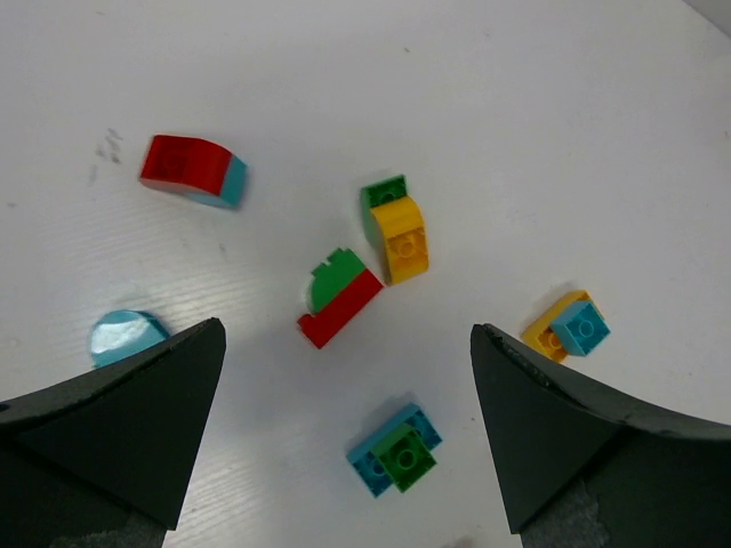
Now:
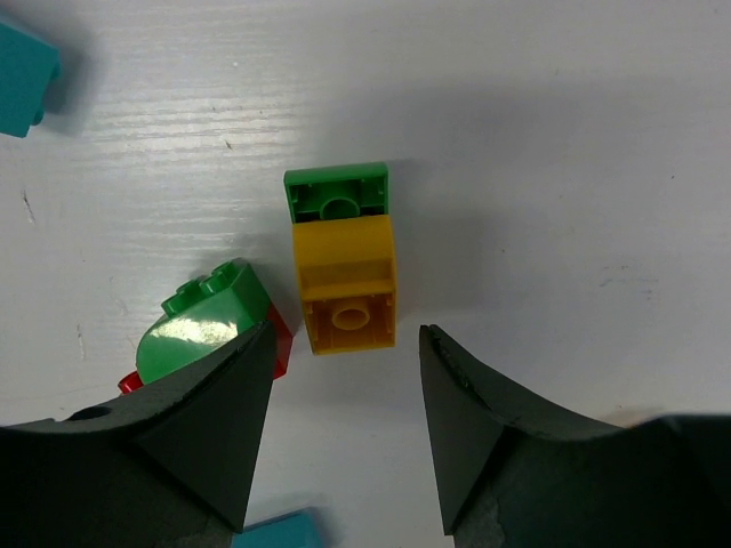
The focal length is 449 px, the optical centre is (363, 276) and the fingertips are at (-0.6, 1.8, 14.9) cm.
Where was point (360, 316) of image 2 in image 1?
[411, 247]
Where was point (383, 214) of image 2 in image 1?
[405, 196]
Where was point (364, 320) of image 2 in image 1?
[413, 249]
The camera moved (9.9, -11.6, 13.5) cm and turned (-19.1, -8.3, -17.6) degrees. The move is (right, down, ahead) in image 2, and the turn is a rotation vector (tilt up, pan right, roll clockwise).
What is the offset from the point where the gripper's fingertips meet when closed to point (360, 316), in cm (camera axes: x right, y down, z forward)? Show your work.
Match in image 1: (411, 247)
Lens distortion: small
Without the rotation = (411, 247) rotated by (19.1, 8.3, 17.6) degrees = (516, 115)
Parallax in y = 115 - 316 = -201 px
Pixels from centre = 115 - 276 = -161 px
Depth = (focal length * move down - pixels from centre * move ahead) / parallax = (449 * (-11.6) - (-161) * 13.5) / (-201) = (-5208.4 - (-2173.5)) / (-201) = -3034.9 / (-201) = 15.1 cm
Right of the camera = (x - centre x) * depth / focal length = (360 - 363) * 15.1 / 449 = -0.1 cm
Down from the camera = (y - centre y) * depth / focal length = (316 - 276) * 15.1 / 449 = 1.3 cm
From the fingertips = (right, down, depth) - fingertips = (-0.1, 1.3, 15.1) - (-0.6, 1.8, 14.9) = (0.5, -0.5, 0.2) cm
Between the fingers? yes
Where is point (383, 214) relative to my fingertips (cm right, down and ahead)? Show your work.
Match in image 1: (405, 196)
Lens distortion: small
Without the rotation = (405, 196) rotated by (19.1, 8.3, 17.6) degrees = (532, 53)
Parallax in y = 53 - 214 = -161 px
Pixels from centre = 53 - 276 = -223 px
Depth = (focal length * move down - pixels from centre * move ahead) / parallax = (449 * (-11.6) - (-223) * 13.5) / (-161) = (-5208.4 - (-3010.5)) / (-161) = -2197.9 / (-161) = 13.7 cm
Right of the camera = (x - centre x) * depth / focal length = (383 - 363) * 13.7 / 449 = 0.6 cm
Down from the camera = (y - centre y) * depth / focal length = (214 - 276) * 13.7 / 449 = -1.9 cm
From the fingertips = (right, down, depth) - fingertips = (0.6, -1.9, 13.7) - (-0.6, 1.8, 14.9) = (1.2, -3.7, -1.2) cm
Between the fingers? no
